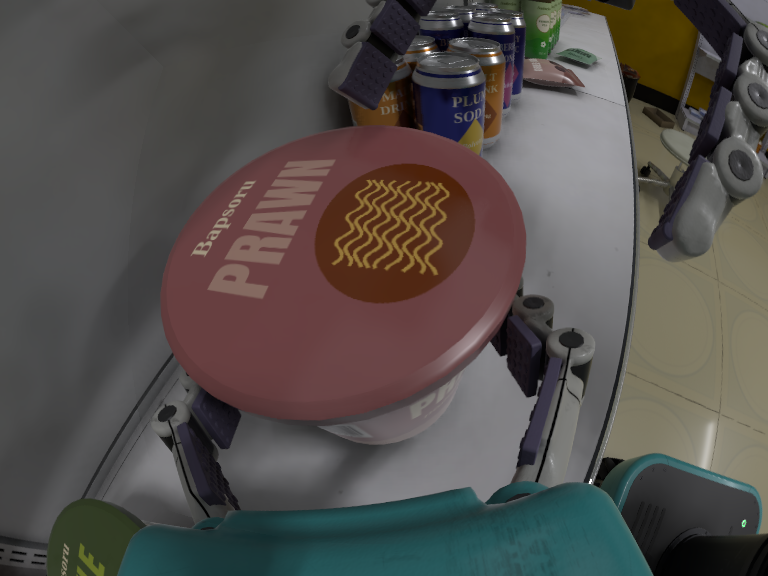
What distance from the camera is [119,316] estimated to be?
0.569ft

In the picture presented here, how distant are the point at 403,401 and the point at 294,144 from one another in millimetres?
109

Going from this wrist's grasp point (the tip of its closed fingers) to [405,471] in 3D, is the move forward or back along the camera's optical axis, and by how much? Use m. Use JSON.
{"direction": "forward", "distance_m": 0.024}

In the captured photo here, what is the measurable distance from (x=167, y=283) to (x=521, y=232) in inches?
4.13

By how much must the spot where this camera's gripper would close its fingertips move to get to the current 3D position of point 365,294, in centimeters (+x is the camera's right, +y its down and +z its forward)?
(0.6, -1.0, -7.4)

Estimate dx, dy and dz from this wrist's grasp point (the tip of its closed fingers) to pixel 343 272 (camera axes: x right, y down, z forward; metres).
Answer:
(0.001, -0.015, -0.070)

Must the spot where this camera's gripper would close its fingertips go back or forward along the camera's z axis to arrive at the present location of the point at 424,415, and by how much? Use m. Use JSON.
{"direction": "back", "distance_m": 0.030}

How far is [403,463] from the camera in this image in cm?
17.6

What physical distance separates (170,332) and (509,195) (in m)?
0.104

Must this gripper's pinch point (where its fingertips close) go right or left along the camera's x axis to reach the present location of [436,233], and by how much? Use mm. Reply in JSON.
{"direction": "right", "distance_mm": 24}

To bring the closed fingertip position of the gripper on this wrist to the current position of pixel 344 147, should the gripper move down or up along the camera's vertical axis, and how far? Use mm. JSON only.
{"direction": "up", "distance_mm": 64}

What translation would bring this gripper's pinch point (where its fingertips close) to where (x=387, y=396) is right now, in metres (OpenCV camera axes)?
(0.011, 0.010, -0.088)

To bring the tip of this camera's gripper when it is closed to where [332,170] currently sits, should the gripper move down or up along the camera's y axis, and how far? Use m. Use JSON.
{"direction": "up", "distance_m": 0.051}

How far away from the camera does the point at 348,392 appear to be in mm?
62

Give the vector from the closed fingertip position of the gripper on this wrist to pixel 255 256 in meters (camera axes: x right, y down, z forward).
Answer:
(-0.026, -0.020, -0.062)

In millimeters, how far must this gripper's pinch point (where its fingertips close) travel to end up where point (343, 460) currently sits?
102

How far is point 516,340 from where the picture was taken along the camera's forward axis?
9.7cm

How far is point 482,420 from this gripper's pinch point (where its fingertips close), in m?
0.106

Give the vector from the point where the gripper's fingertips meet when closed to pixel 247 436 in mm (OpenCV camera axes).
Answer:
(-83, 91, 47)

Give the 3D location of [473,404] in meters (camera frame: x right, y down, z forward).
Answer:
(0.056, 0.073, 0.191)
